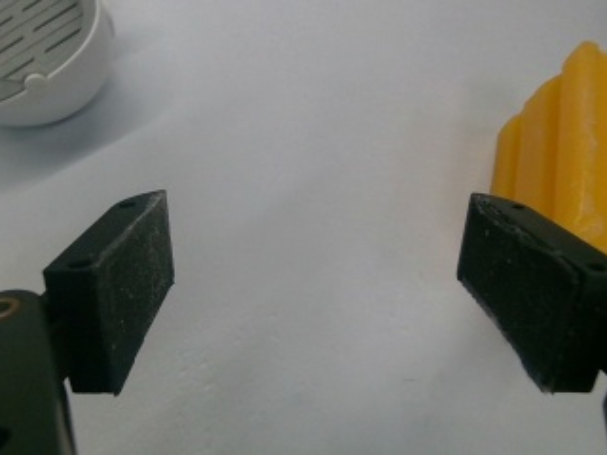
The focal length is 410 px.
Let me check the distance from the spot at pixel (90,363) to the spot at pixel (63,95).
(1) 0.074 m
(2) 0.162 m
2
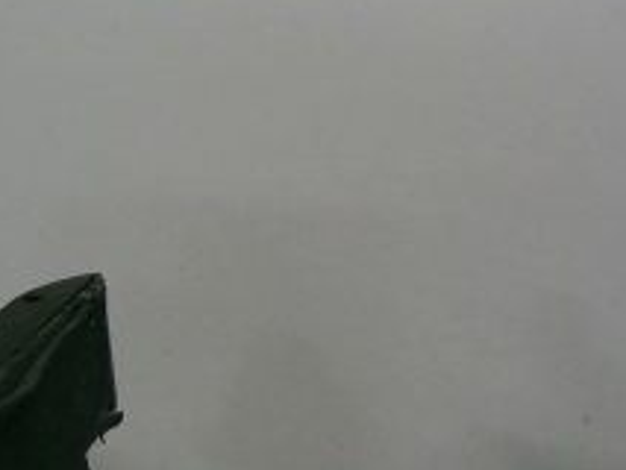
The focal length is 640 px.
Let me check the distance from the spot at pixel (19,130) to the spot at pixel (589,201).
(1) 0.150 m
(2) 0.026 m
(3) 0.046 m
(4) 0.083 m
1
